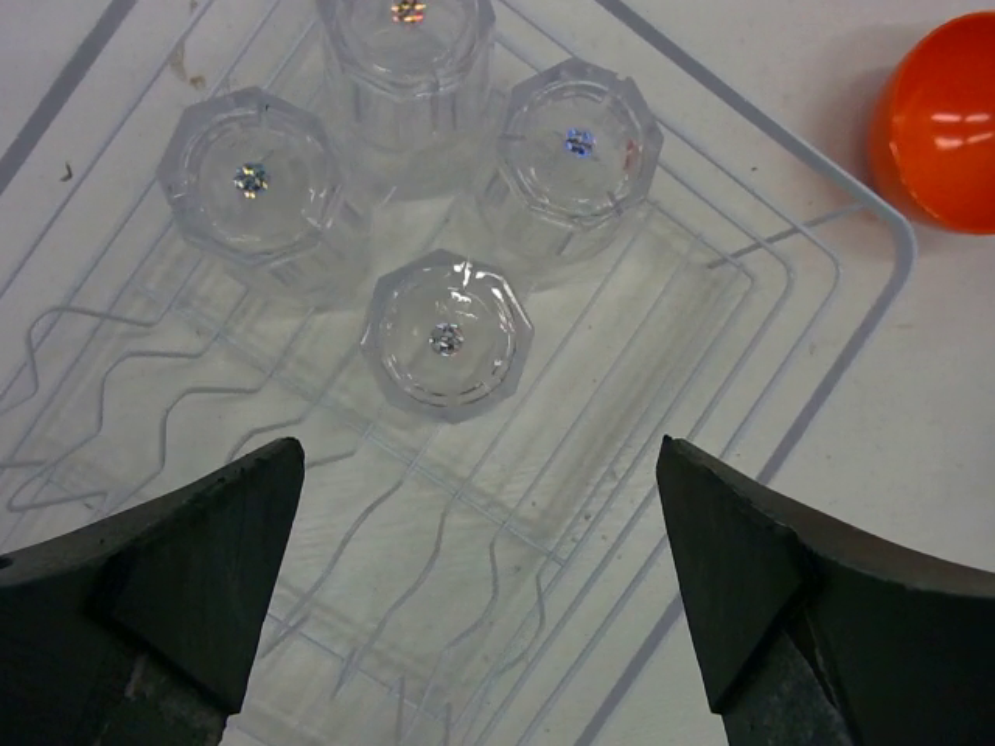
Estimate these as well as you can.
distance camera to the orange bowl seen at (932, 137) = 339 millimetres
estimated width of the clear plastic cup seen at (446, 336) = 61 millimetres
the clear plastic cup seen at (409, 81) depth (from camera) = 225 millimetres
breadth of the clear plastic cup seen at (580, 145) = 60 millimetres
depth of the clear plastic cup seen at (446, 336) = 230 millimetres
